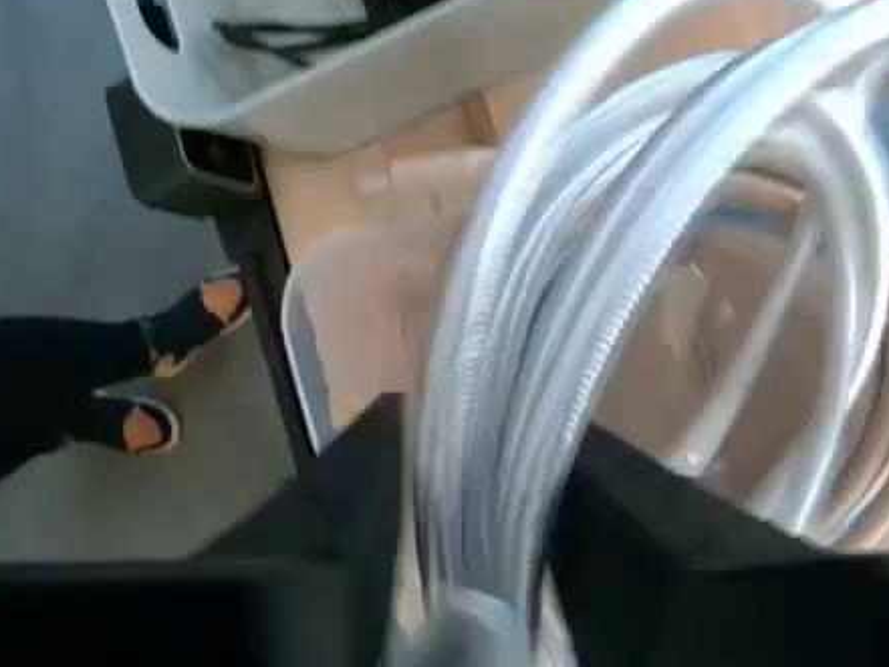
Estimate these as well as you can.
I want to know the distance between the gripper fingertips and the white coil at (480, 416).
2.5 cm.
